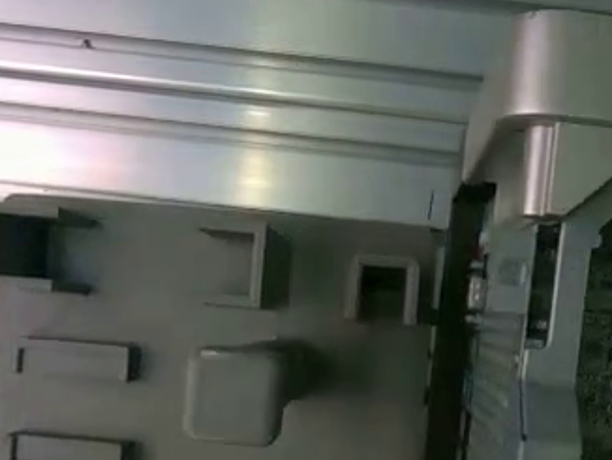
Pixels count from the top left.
how far the spot at (188, 38) from the grey moulded parts tray at pixel (166, 404)
Measure in centimetres. Leave out the unit. Answer: 18.4
Is the separation between the grey moulded parts tray at pixel (166, 404) and the camera under 16 cm? True or false? Answer: False
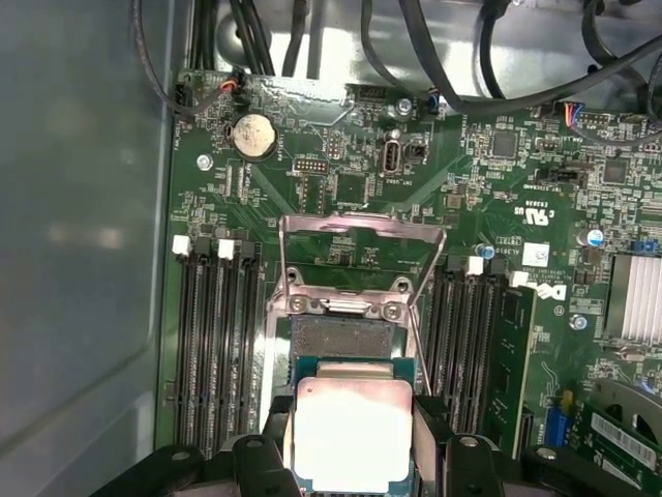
how far the spot at (317, 193) from the green motherboard at pixel (341, 185)
Measure in centimetres. Leave out the unit. Answer: 1.3
Is the separation between the green motherboard at pixel (341, 185) and the camera under 10 cm? True or false? Answer: False
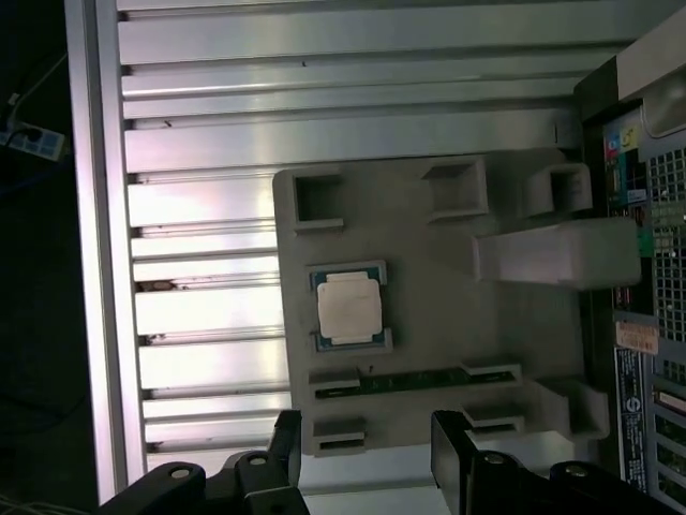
how far the fixture at pixel (429, 268) from the cpu at pixel (349, 306)
Measure in centimetres. Leave out the unit. Answer: 6.5
Is the separation between the spot at (405, 380) and the camera under 20 cm? True or false? Answer: False
